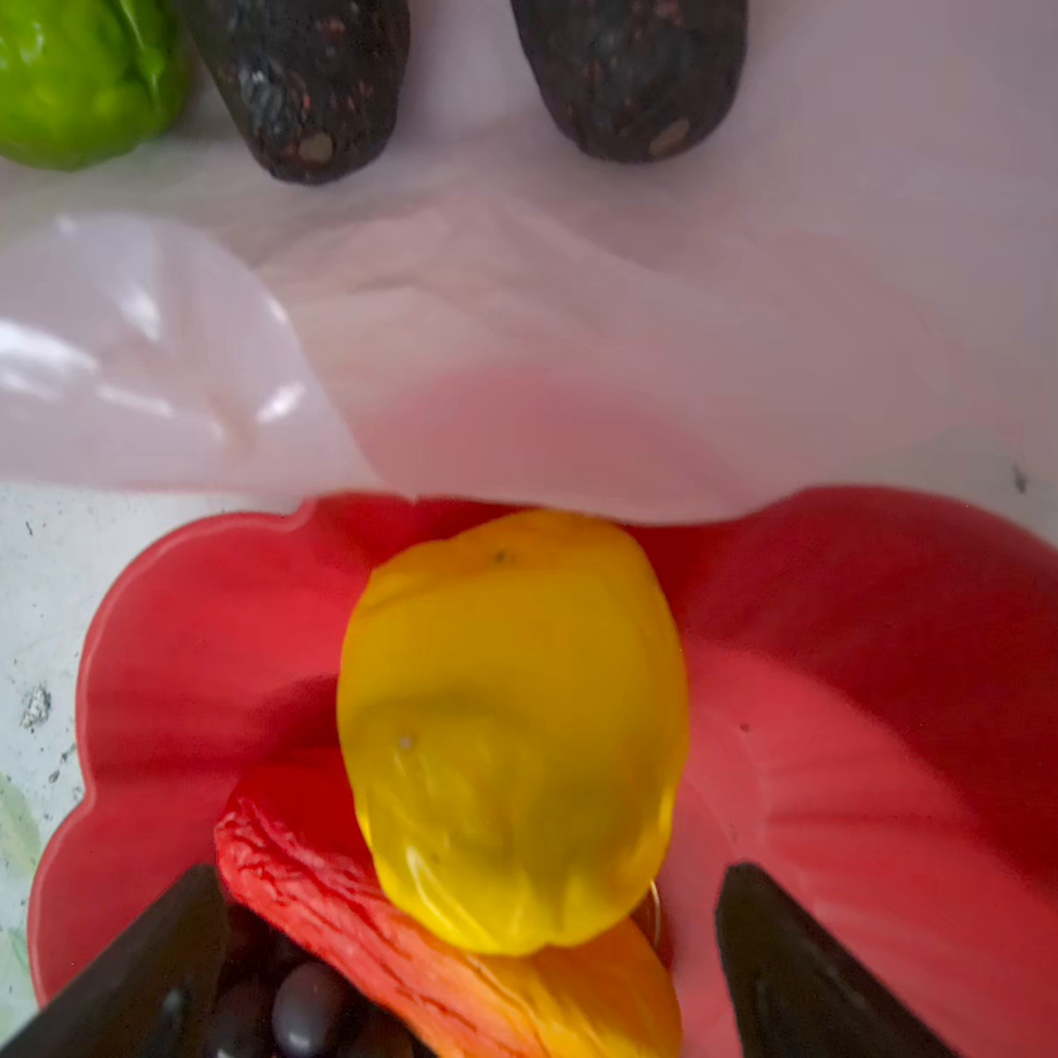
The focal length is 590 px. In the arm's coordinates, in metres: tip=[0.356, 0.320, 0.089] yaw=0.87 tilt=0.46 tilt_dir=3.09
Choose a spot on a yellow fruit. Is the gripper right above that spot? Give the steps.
Yellow fruit: at (512, 733)
Where the gripper would land: (465, 898)
Offset right in the image ≈ 0.006 m
Offset up in the image ≈ 0.025 m
Image right, in the arm's axes = (cos(yaw), sin(yaw)) = (cos(0.87), sin(0.87)) = (0.645, 0.764)
Image up, in the arm's axes = (-sin(yaw), cos(yaw)) = (-0.764, 0.645)
Move = offset right × image right + offset up × image up = 0.006 × (0.645, 0.764) + 0.025 × (-0.764, 0.645) = (-0.015, 0.021) m
Target = tip + move = (0.356, 0.320) + (-0.015, 0.021) = (0.341, 0.341) m
Length of the move = √((-0.015)² + 0.021²) = 0.026 m
Lined up (within 0.02 m)? 0.026 ≥ 0.02, so no
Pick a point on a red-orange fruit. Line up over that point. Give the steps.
Red-orange fruit: at (374, 915)
Where the gripper would land: (465, 898)
Offset right in the image ≈ -0.030 m
Offset up in the image ≈ -0.028 m
Image right, in the arm's axes = (cos(yaw), sin(yaw)) = (cos(0.87), sin(0.87)) = (0.645, 0.764)
Image up, in the arm's axes = (-sin(yaw), cos(yaw)) = (-0.764, 0.645)
Move = offset right × image right + offset up × image up = -0.030 × (0.645, 0.764) + (-0.028) × (-0.764, 0.645) = (0.002, -0.041) m
Target = tip + move = (0.356, 0.320) + (0.002, -0.041) = (0.358, 0.279) m
Length of the move = √(0.002² + (-0.041)²) = 0.041 m
Lined up before the move (within 0.02 m)? 0.041 ≥ 0.02, so no
